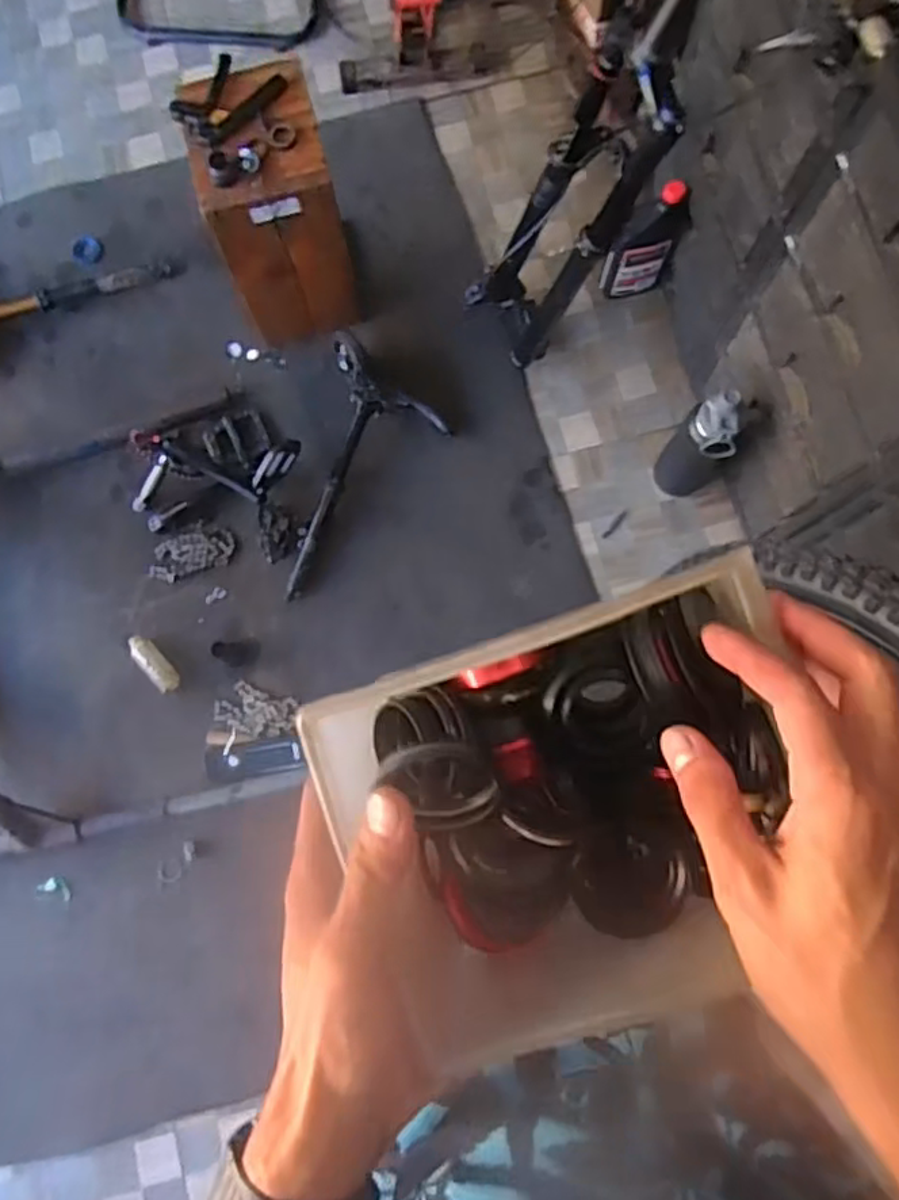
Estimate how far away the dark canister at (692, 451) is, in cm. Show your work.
Opposite edges: (740, 395), (661, 492)
True span: about 20.8 cm
Apparent span = sqrt((740 - 661)^2 + (492 - 395)^2) = 125 px
Focal length: about 790 px
Depth = focal length * true span / apparent span = 790 * 20.8 / 125 = 131.5 cm
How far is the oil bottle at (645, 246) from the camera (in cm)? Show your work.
Opposite edges: (681, 179), (616, 300)
True span: about 24.2 cm
Apparent span = sqrt((681 - 616)^2 + (300 - 179)^2) = 137 px
Depth = focal length * true span / apparent span = 790 * 24.2 / 137 = 139.5 cm
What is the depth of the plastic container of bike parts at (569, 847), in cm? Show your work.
Opposite edges: (324, 818), (786, 652)
True span: about 22.1 cm
Apparent span = sqrt((786 - 324)^2 + (818 - 652)^2) = 491 px
Depth = focal length * true span / apparent span = 790 * 22.1 / 491 = 35.6 cm
